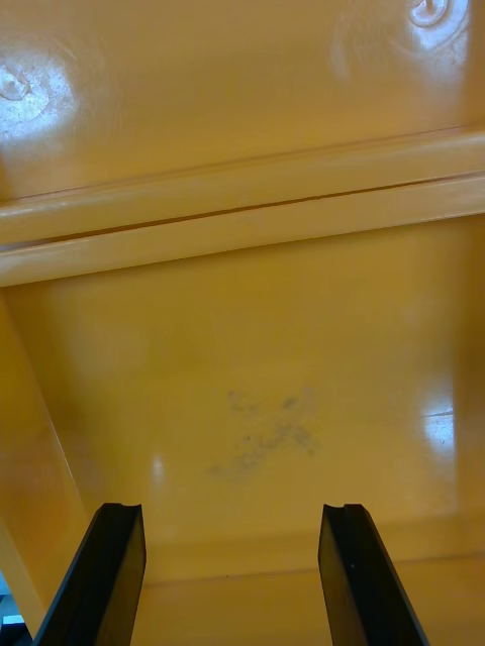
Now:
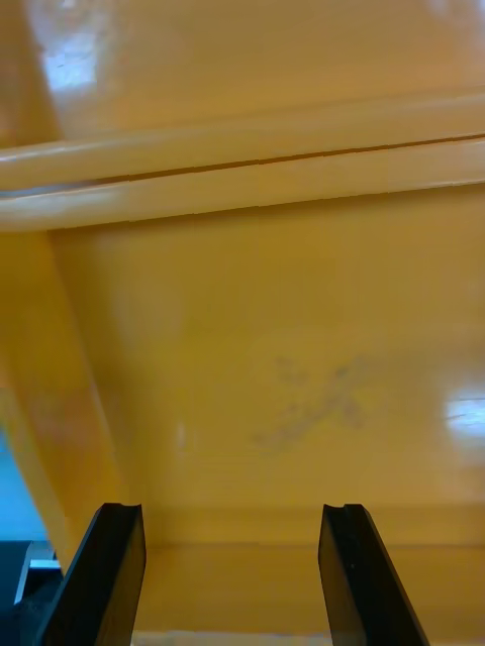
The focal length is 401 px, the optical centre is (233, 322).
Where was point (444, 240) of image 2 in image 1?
[368, 273]
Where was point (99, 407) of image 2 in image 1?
[58, 451]
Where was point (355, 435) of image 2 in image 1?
[309, 460]
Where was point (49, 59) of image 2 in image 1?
out of view
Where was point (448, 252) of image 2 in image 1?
[373, 283]
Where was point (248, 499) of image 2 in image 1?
[213, 531]
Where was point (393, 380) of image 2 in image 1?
[338, 404]
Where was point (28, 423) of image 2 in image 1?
out of view
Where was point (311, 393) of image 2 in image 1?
[263, 422]
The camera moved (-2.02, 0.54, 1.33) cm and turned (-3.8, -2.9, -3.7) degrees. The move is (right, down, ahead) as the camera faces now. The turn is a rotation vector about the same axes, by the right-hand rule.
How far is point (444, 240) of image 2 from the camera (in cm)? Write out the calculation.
Same point in image 1: (368, 273)
Lens distortion: small
With the camera's turn undone = (368, 273) rotated by (3.8, 2.9, 3.7) degrees = (396, 254)
Shift in x = 396 - 444 = -48 px
Pixels from centre = 396 - 233 = 163 px
Depth = (focal length * move right - pixels from centre * move ahead) / shift = (401 * (-2.02) - 163 * 1.33) / (-48) = (-810.02 - 216.79) / (-48) = -1026.81 / (-48) = 21.4 cm
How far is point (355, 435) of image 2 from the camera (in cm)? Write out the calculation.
Same point in image 1: (309, 460)
Lens distortion: small
With the camera's turn undone = (309, 460) rotated by (3.8, 2.9, 3.7) degrees = (320, 437)
Shift in x = 320 - 355 = -35 px
Pixels from centre = 320 - 233 = 87 px
Depth = (focal length * move right - pixels from centre * move ahead) / shift = (401 * (-2.02) - 87 * 1.33) / (-35) = (-810.02 - 115.71) / (-35) = -925.73 / (-35) = 26.4 cm
